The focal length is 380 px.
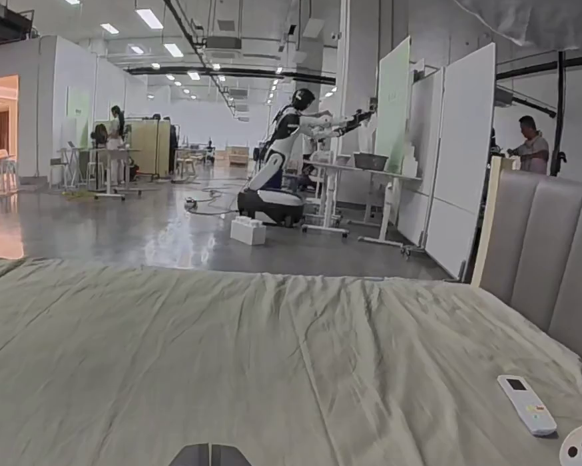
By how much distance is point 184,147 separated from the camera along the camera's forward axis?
6922 mm

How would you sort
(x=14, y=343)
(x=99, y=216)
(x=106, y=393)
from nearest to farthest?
(x=106, y=393), (x=14, y=343), (x=99, y=216)

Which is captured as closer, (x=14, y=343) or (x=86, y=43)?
(x=14, y=343)

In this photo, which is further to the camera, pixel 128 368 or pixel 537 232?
pixel 537 232

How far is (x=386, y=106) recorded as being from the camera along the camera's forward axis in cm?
427.6

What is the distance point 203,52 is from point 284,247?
5671 millimetres

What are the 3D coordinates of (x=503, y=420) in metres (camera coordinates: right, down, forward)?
(0.320, 0.250, 0.454)

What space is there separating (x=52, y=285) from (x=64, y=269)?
111 millimetres

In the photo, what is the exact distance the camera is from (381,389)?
20.05 inches

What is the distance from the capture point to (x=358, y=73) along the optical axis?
223.57 inches

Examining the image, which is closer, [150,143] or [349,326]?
[349,326]

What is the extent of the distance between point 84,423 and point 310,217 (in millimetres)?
4202

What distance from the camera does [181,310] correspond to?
68.0 centimetres

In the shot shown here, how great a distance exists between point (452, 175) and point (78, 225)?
361.6cm

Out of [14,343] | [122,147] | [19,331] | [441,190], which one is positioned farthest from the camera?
[122,147]

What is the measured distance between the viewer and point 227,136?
709.4 cm

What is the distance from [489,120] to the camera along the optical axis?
2.391m

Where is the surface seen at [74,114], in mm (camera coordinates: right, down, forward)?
(-4113, -2492, 6419)

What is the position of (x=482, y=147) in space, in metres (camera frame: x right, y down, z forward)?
(1.377, -0.630, 2.499)

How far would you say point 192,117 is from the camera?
22.985ft

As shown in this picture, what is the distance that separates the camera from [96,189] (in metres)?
5.445

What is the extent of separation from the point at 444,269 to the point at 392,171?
3.961 ft

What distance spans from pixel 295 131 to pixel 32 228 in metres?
3.006
